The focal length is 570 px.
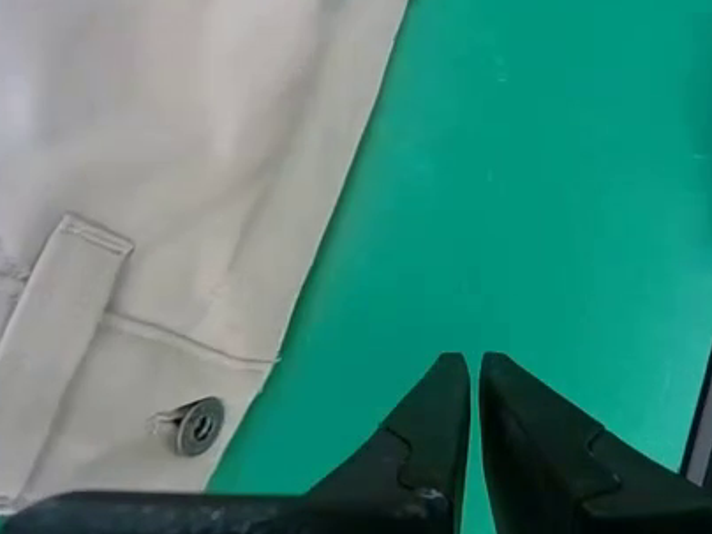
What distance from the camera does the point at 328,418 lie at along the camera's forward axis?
19.4 cm

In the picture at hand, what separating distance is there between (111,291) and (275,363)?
5.9 cm

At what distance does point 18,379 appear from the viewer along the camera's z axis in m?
0.189

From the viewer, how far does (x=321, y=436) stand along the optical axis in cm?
19.3

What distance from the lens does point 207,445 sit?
0.194 m

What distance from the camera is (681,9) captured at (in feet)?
0.702

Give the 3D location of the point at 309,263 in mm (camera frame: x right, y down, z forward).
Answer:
(-16, -1, 200)

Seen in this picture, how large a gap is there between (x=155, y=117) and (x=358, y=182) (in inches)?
2.83

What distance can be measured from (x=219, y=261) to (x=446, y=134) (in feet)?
0.301

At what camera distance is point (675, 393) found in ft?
0.657

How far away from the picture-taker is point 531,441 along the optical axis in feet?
0.224

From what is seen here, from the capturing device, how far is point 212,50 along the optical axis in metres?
0.204

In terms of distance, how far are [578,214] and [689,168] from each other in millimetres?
50

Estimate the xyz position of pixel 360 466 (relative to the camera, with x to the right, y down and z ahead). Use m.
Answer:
(0.001, 0.022, 0.063)

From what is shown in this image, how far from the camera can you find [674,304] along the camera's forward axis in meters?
0.204

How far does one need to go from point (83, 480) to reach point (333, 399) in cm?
8.4

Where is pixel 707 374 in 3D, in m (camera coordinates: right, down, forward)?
(0.131, 0.040, 0.201)

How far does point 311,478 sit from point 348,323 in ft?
0.175
